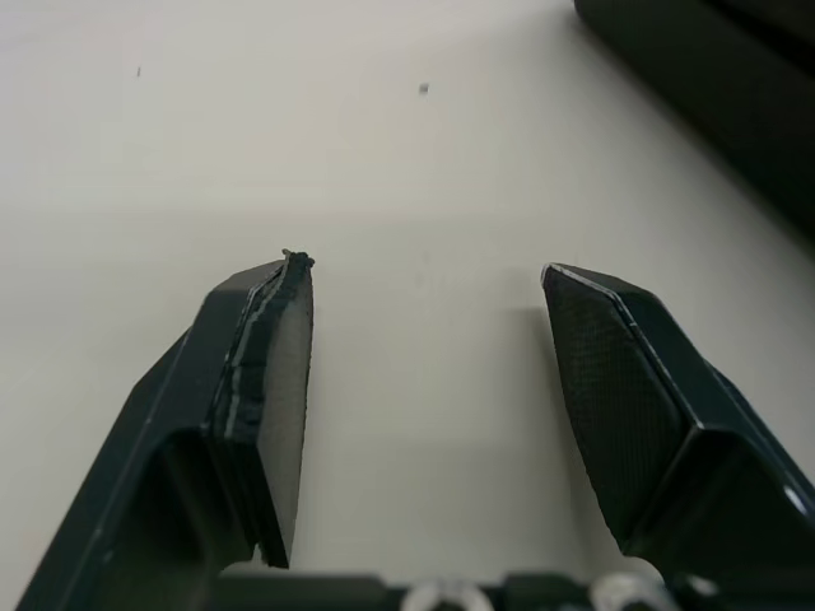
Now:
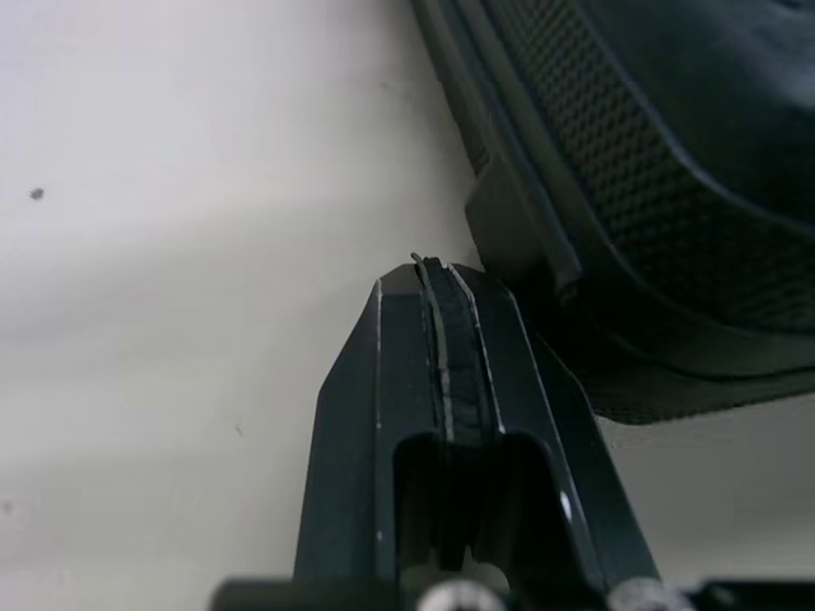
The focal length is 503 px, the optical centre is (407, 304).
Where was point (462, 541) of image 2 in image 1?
on the gripper
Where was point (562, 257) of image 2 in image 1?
moved
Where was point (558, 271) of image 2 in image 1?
moved
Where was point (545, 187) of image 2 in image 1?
moved
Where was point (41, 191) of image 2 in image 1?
[428, 89]
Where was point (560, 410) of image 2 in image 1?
on the gripper
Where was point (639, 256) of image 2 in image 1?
out of view
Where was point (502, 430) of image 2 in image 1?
on the gripper
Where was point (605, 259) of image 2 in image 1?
out of view
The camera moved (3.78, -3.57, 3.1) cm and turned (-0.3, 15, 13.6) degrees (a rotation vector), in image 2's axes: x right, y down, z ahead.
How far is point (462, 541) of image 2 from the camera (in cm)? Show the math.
Match in image 1: it moves with the camera, so can't triangulate
Depth ≈ 6.5 cm
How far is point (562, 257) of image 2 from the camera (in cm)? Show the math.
Match in image 1: it moved, so can't triangulate
Depth ≈ 6.5 cm
